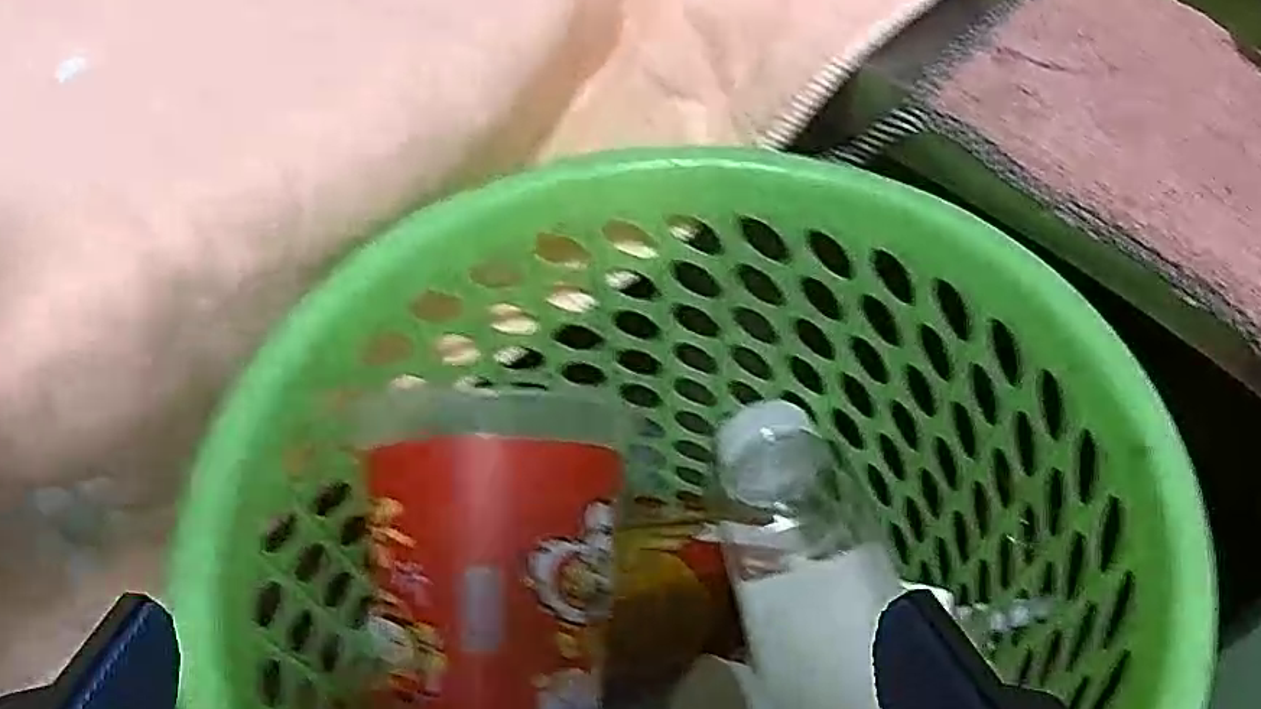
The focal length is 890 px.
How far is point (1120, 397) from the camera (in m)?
0.204
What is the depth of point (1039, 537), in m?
0.243
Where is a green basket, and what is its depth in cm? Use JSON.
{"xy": [1014, 444], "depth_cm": 25.4}
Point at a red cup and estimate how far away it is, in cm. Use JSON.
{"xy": [493, 496], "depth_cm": 22.7}
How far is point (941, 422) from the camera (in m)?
0.285
